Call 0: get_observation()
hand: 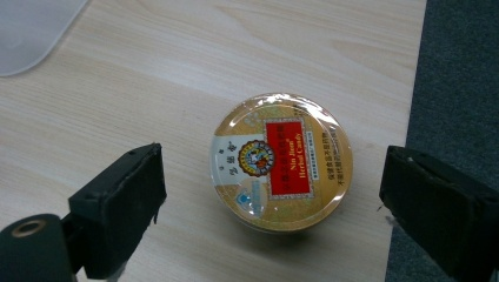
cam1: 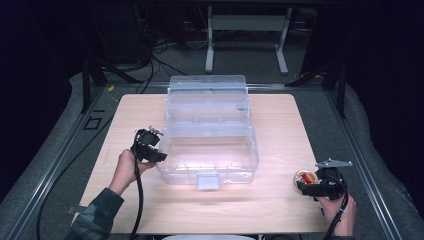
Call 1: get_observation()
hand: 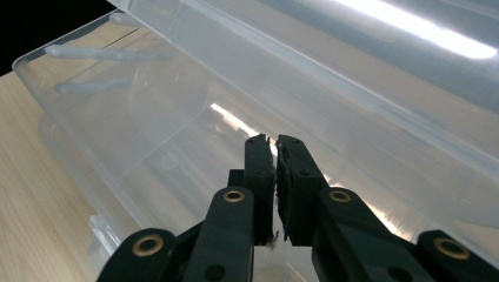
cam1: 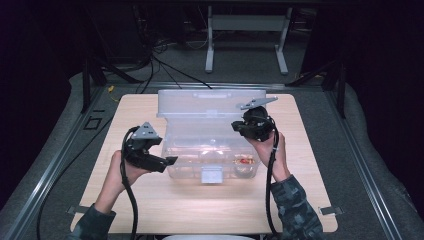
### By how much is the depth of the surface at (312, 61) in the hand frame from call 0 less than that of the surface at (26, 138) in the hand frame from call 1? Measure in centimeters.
17.9

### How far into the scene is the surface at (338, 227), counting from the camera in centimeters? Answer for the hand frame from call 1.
6.1

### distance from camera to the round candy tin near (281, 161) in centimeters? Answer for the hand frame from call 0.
12.3

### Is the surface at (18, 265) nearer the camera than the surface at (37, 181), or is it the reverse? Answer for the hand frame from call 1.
surface at (18, 265)

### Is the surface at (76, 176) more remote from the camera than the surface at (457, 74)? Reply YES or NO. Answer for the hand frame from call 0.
NO

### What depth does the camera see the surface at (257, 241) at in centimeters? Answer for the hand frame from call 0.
13.4

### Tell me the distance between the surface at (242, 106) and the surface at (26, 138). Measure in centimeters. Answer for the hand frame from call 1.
30.2

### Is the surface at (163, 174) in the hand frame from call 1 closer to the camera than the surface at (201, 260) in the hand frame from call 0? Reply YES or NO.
NO

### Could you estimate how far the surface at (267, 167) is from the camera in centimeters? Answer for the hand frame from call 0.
12.2

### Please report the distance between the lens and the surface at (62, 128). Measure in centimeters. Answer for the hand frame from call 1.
35.7

